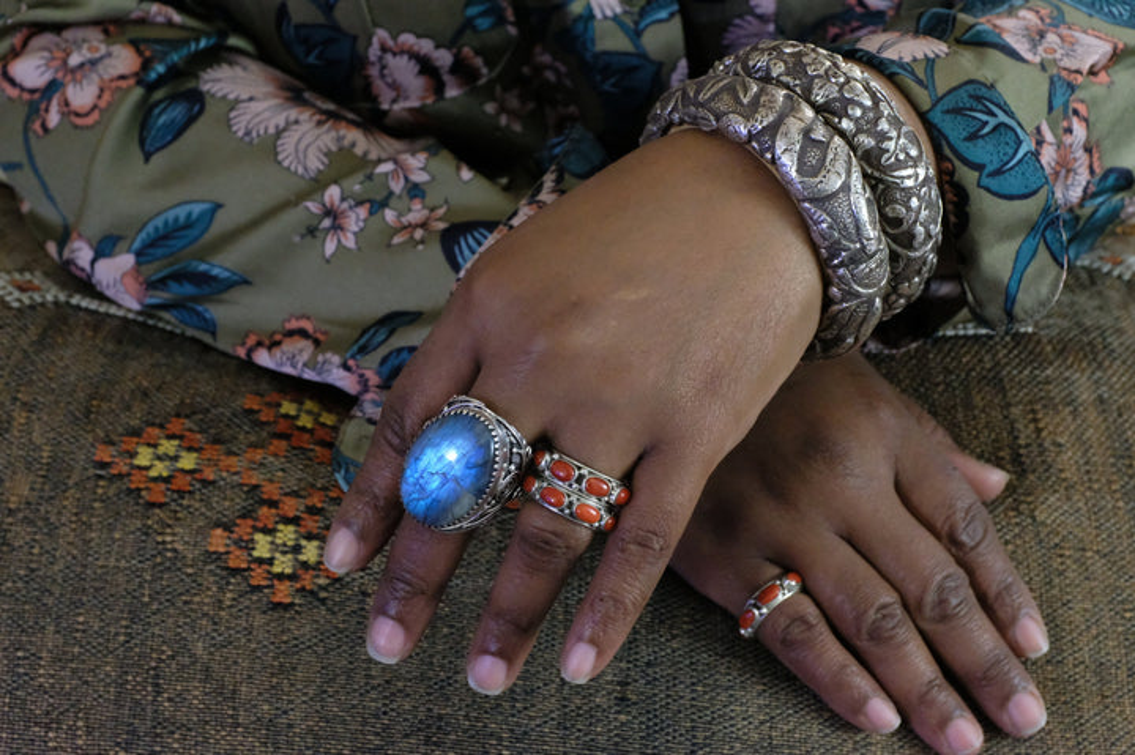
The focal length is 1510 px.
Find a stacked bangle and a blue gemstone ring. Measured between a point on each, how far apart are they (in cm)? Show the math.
Stacked bangle: pixel (826, 174), depth ≈ 36.3 cm
Blue gemstone ring: pixel (462, 467), depth ≈ 34.7 cm
Gap in the image plane ≈ 11.1 cm
Depth gap = 36.3 - 34.7 = 1.6 cm
Total distance = sqrt(gap in the image plane^2 + depth gap^2) = sqrt(11.1^2 + 1.6^2) = 11.2 cm
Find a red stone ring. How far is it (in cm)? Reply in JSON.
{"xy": [574, 489], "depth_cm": 35.2}
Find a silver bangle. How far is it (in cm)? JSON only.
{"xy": [809, 188], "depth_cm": 36.3}
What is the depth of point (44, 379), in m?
0.466
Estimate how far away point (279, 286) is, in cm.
45.7
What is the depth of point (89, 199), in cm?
45.7
